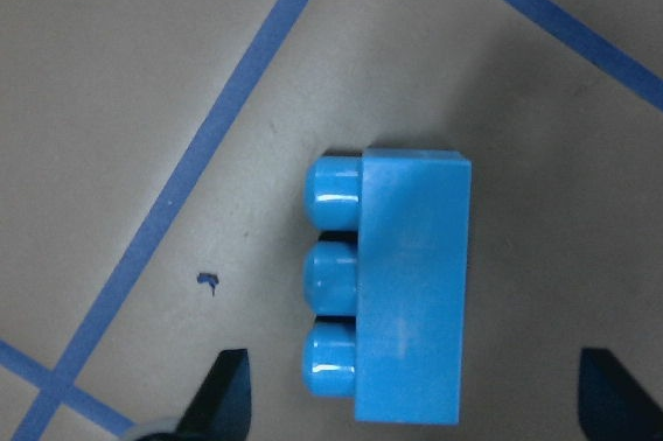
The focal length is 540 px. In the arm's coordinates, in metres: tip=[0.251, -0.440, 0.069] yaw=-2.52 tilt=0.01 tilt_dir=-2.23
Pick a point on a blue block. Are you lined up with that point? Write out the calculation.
Blue block: pixel (395, 282)
Where the gripper would land: (412, 320)
Error right in the image ≈ -0.006 m
Error up in the image ≈ 0.014 m
Image right, in the arm's axes = (cos(yaw), sin(yaw)) = (cos(-2.52), sin(-2.52)) = (-0.813, -0.582)
Image up, in the arm's axes = (-sin(yaw), cos(yaw)) = (0.582, -0.813)
Move = error right × image right + error up × image up = -0.006 × (-0.813, -0.582) + 0.014 × (0.582, -0.813) = (0.013, -0.008) m
Goal = tip + move = (0.251, -0.440) + (0.013, -0.008) = (0.264, -0.448) m
Length of the move = √(0.013² + (-0.008)²) = 0.015 m
Lined up (within 0.02 m)? 0.015 < 0.02, so yes
